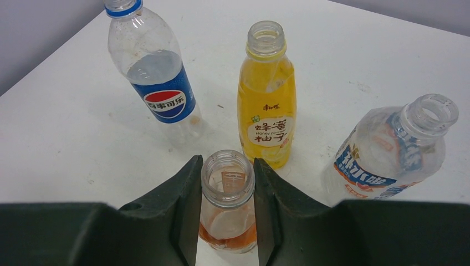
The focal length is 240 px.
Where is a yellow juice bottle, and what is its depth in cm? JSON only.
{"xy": [266, 87], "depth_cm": 20.3}
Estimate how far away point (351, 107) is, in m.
0.393
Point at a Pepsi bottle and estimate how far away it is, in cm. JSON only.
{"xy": [142, 44], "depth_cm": 22.0}
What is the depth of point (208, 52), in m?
0.475
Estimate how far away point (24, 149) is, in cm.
39.8
